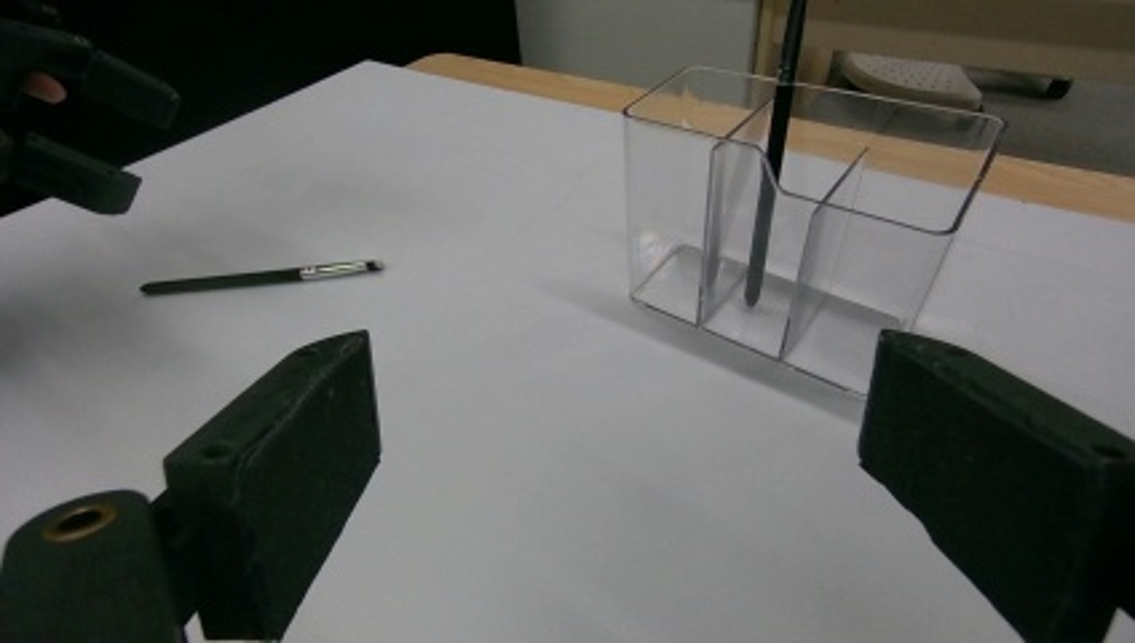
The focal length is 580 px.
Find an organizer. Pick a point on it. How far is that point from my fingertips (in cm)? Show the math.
Where the fingertips would meet: at (612, 355), depth ≈ 11.2 cm
Organizer: at (887, 159), depth ≈ 23.6 cm
Forward = object depth − fingertip depth = 23.6 − 11.2 = 12.4 cm
Right of the fingertips ≈ 12.2 cm
Down from the fingertips ≈ -7.3 cm
Distance = √(forward² + right² + down²) = √(12.4² + 12.2² + (-7.3)²) = 18.9 cm
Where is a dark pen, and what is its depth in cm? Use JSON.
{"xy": [325, 271], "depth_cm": 34.2}
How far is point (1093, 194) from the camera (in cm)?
36.5
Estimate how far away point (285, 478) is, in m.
0.068
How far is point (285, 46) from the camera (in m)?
1.264
